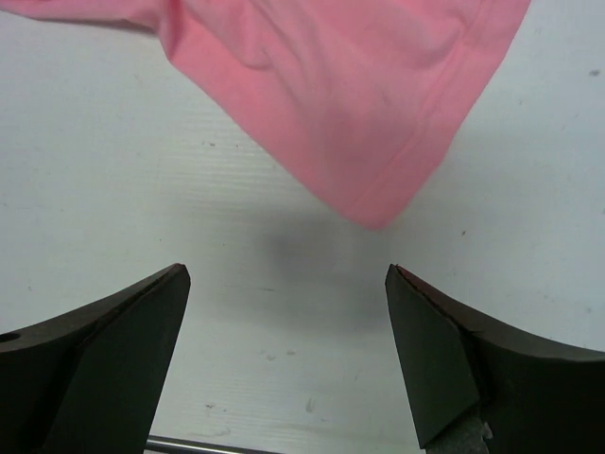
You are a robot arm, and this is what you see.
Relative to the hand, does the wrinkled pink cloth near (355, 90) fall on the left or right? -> right
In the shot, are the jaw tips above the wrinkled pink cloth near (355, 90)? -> no
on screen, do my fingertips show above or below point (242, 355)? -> above
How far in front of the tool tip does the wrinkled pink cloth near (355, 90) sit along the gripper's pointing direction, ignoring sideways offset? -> 3.6 in
